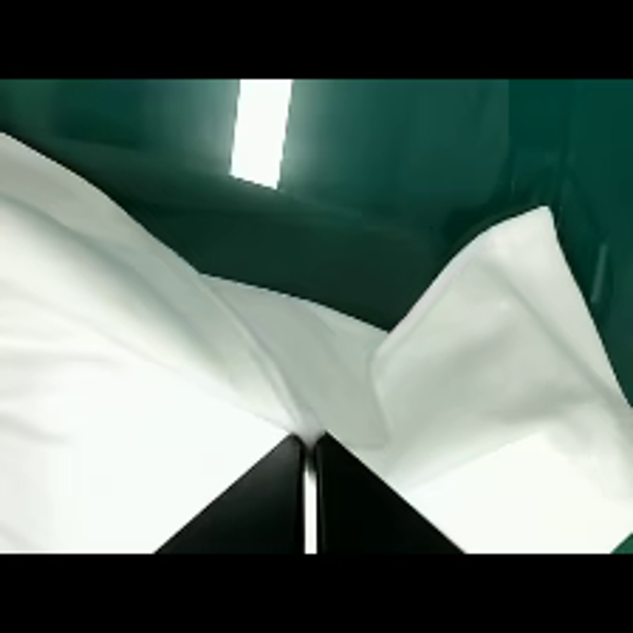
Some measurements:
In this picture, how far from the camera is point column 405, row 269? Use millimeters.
260 mm
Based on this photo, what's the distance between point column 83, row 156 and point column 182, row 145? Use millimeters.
46 mm
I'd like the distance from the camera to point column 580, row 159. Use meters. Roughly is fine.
0.23 m
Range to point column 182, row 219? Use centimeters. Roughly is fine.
28 cm
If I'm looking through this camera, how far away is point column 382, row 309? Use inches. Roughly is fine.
11 in
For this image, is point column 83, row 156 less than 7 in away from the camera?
Nope
